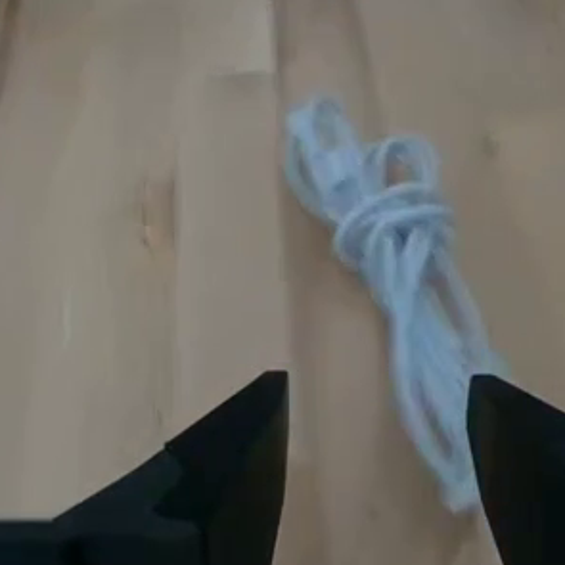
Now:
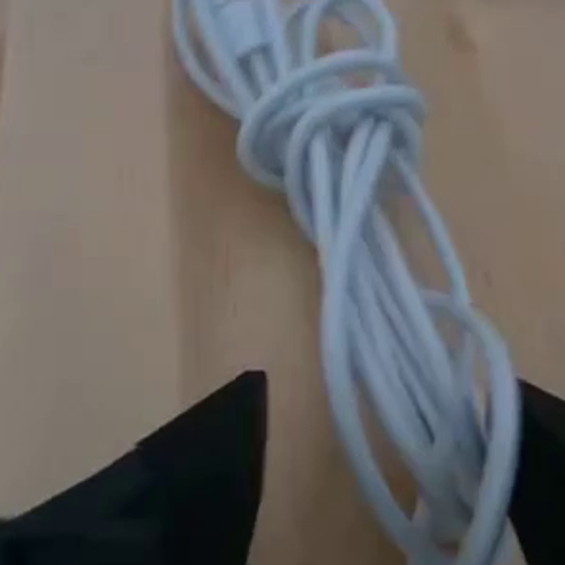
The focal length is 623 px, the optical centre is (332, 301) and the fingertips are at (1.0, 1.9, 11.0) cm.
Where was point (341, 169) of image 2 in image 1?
[402, 258]
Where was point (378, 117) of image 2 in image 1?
[426, 224]
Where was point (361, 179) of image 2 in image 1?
[414, 265]
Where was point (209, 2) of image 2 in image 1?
[313, 152]
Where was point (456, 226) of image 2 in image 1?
[481, 291]
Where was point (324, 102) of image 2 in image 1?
[390, 215]
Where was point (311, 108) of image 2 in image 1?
[381, 218]
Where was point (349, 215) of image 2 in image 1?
[406, 288]
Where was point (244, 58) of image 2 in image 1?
[337, 186]
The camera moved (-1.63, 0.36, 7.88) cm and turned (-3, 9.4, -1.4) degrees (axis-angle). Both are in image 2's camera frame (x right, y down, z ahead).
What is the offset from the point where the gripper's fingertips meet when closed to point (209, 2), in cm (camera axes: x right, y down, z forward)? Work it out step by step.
Same point in image 1: (313, 152)
Lens distortion: small
Without the rotation = (313, 152) rotated by (3, -9.4, 1.4) degrees = (212, 112)
Parallax in y = 112 − 2 = 110 px
Pixels from centre = 112 − 301 = -189 px
Depth = (focal length × move down − pixels from centre × move ahead) / parallax = (623 × 0.36 − (-189) × 7.88) / 110 = (224.28 − (-1489.32)) / 110 = 1713.6 / 110 = 15.6 cm
Right of the camera = (x − centre x) × depth / focal length = (209 − 332) × 15.6 / 623 = -3.1 cm
Down from the camera = (y − centre y) × depth / focal length = (2 − 301) × 15.6 / 623 = -7.5 cm
From the fingertips = (right, down, depth) − fingertips = (-3.1, -7.5, 15.6) − (1.0, 1.9, 11.0) = (-4.1, -9.4, 4.6) cm
Is that point where the fingertips would close? no
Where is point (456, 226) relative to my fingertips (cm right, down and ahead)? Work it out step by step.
Same point in image 1: (481, 291)
Lens distortion: small
Without the rotation = (481, 291) rotated by (3, -9.4, 1.4) degrees = (377, 261)
Parallax in x = 377 − 456 = -79 px
Pixels from centre = 377 − 332 = 45 px
Depth = (focal length × move right − pixels from centre × move ahead) / parallax = (623 × (-1.63) − 45 × 7.88) / (-79) = (-1015.49 − 354.6) / (-79) = -1370.09 / (-79) = 17.3 cm
Right of the camera = (x − centre x) × depth / focal length = (456 − 332) × 17.3 / 623 = 3.4 cm
Down from the camera = (y − centre y) × depth / focal length = (226 − 301) × 17.3 / 623 = -2.1 cm
From the fingertips = (right, down, depth) − fingertips = (3.4, -2.1, 17.3) − (1.0, 1.9, 11.0) = (2.4, -4.0, 6.3) cm
Is that point where the fingertips would close? no
